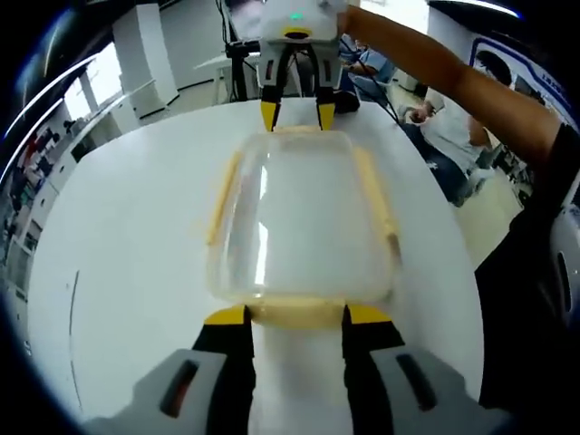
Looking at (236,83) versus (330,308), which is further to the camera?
(236,83)

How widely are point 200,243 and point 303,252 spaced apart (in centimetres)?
10.5

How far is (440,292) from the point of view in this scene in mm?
138

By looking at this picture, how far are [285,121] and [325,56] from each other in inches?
6.24

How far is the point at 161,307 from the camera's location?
138 mm

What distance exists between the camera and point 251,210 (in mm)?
197

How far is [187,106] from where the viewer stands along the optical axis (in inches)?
95.33

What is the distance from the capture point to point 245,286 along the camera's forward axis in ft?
0.498

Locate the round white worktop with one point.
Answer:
[118,272]

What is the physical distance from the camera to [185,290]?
15.0 centimetres

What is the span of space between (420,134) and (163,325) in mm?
1043

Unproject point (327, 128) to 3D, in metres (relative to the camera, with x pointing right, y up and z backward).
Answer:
(0.042, 0.111, -0.220)

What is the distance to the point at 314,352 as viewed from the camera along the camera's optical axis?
0.398ft

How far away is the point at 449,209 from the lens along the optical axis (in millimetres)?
194

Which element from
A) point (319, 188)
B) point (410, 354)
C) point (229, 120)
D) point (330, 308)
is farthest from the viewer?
point (229, 120)

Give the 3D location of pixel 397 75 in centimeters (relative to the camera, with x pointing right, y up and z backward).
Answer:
(228.8, 314.1, -291.5)

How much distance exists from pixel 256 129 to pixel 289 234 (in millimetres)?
212

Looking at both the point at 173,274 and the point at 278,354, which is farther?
the point at 173,274
